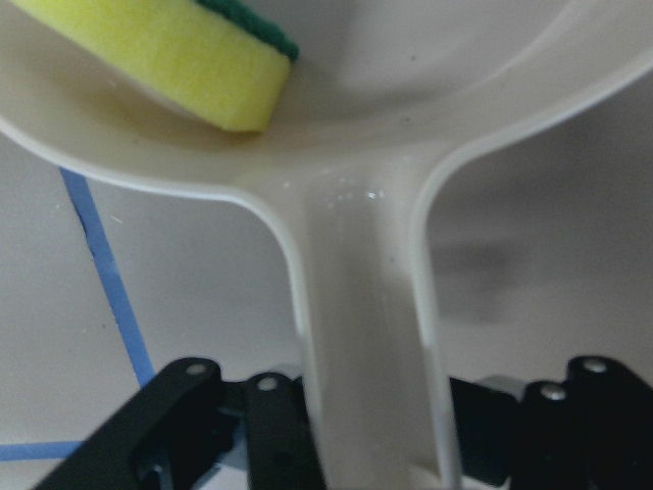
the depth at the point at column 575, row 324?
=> About 18.2 cm.
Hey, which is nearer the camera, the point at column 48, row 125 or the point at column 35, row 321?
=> The point at column 48, row 125.
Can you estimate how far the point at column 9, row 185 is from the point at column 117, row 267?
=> About 5.5 cm.
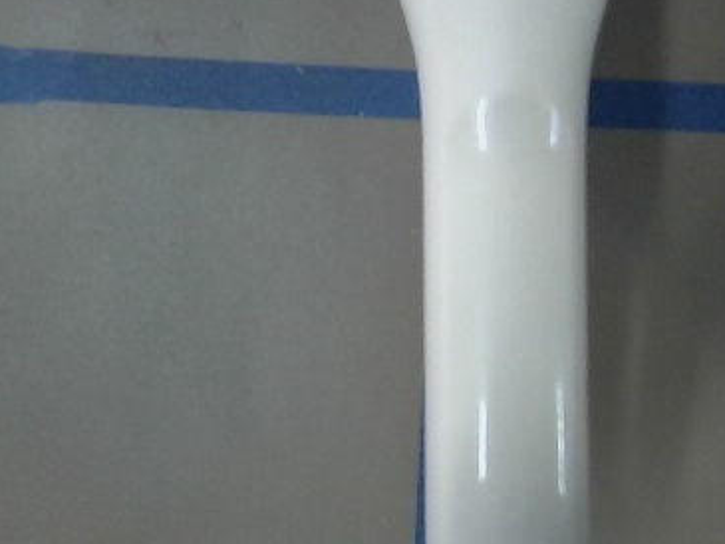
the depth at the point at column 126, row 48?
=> About 18.4 cm.
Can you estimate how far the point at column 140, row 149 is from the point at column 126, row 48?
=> About 2.0 cm.
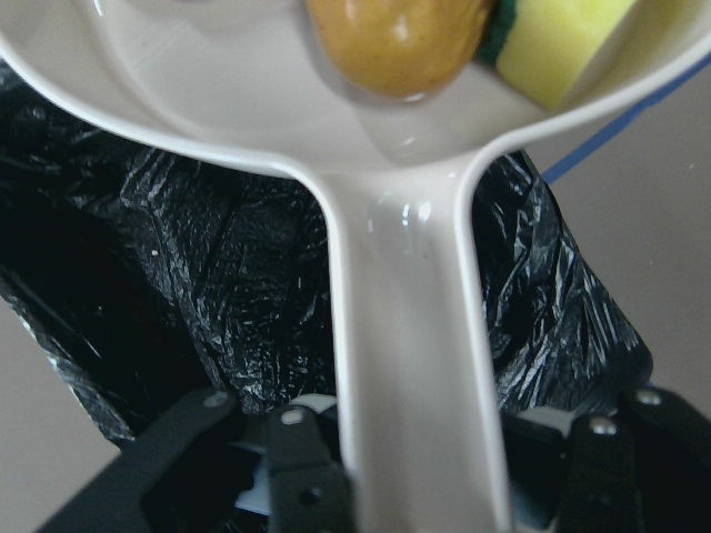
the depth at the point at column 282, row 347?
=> About 25.1 cm.
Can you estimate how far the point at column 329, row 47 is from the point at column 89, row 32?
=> About 8.6 cm.
